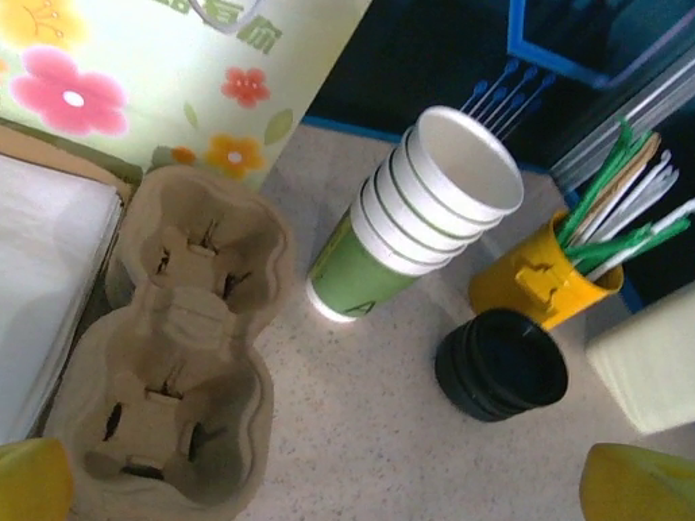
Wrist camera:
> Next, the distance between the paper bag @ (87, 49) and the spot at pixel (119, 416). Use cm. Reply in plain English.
The spot at pixel (119, 416) lies at a distance from the paper bag @ (87, 49) of about 20.3 cm.
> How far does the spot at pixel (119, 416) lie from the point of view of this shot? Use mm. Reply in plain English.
The camera is separated from the spot at pixel (119, 416) by 272 mm.
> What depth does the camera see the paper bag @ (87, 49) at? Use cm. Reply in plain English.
The range from the camera to the paper bag @ (87, 49) is 28.6 cm.
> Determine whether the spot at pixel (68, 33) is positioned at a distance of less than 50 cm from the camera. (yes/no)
Yes.
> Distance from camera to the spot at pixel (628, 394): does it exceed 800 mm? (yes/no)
No.
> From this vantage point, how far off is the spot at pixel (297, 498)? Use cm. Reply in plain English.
The estimated depth of the spot at pixel (297, 498) from the camera is 34.7 cm.
